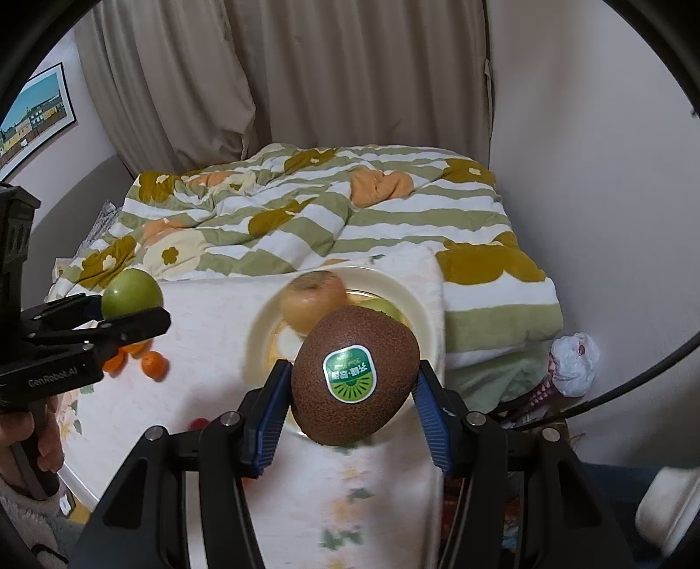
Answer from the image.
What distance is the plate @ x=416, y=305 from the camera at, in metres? 0.28 m
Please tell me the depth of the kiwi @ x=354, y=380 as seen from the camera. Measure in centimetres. 9 cm
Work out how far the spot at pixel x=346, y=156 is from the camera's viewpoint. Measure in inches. 39 in
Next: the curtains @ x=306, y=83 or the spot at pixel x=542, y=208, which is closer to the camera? the spot at pixel x=542, y=208
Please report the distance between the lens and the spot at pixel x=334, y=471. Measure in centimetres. 21 cm
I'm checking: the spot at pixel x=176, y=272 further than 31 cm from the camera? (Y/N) Y
